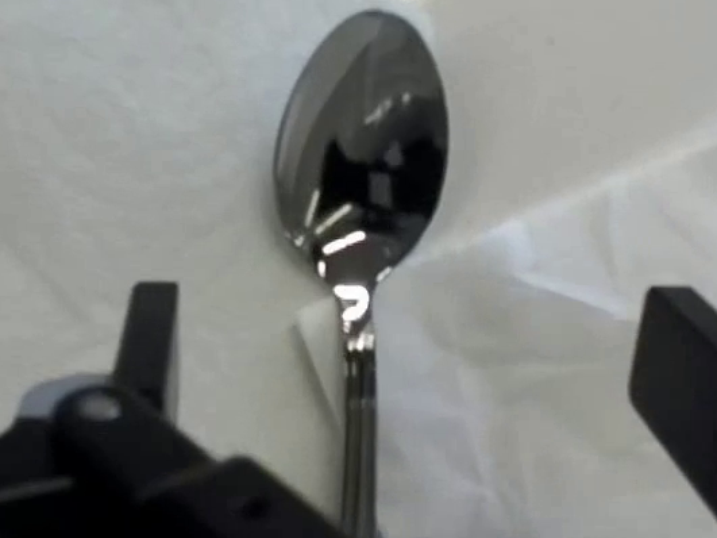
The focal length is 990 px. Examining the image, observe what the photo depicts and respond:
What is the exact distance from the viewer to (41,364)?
0.20 meters

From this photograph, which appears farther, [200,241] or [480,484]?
[480,484]

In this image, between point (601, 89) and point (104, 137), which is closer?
point (104, 137)

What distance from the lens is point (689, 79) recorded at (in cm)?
22.7

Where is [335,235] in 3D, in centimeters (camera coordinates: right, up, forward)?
(-0.5, 0.7, 20.3)

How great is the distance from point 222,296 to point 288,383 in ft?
0.08

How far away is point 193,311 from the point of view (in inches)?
7.93

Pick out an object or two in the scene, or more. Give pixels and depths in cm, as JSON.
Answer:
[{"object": "spoon", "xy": [365, 146], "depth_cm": 19.8}]

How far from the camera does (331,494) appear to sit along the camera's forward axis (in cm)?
21.3

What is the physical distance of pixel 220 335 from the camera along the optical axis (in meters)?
0.20

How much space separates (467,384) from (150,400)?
106mm

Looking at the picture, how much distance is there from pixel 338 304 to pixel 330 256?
0.01 metres

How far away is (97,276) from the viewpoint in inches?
7.71

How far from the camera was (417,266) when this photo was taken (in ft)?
0.70

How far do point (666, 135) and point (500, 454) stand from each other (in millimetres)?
78

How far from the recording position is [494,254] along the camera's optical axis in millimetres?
217

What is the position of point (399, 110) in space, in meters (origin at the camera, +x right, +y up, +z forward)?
(0.008, 0.031, 0.197)
